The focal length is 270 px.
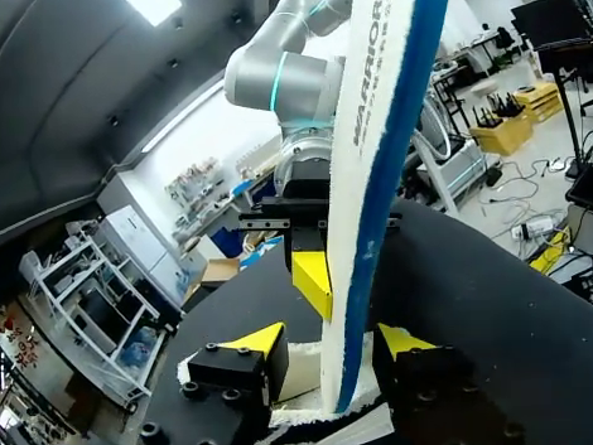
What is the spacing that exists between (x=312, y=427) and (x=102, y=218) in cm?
541.8

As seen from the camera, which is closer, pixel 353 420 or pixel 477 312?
pixel 353 420

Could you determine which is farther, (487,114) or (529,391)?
(487,114)

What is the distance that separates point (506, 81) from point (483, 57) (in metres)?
1.576

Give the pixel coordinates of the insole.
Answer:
(370, 148)

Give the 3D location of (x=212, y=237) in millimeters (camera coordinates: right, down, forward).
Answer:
(-1410, 243, 4320)

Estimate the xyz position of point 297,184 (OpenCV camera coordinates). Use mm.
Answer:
(0, -32, 225)

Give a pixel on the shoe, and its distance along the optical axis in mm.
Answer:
(303, 439), 139 mm

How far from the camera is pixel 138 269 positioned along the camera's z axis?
3.417m

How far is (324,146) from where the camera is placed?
0.295 m

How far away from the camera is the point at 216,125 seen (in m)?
4.468

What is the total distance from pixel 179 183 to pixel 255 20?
3175 millimetres

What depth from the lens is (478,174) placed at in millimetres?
1488

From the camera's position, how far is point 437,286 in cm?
24.0

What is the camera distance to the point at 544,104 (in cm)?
140.6

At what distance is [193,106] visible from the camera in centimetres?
422.2

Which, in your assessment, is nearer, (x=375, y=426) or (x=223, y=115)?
(x=375, y=426)

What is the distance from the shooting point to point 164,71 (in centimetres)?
358.0

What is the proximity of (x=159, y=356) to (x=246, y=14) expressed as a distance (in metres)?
5.162
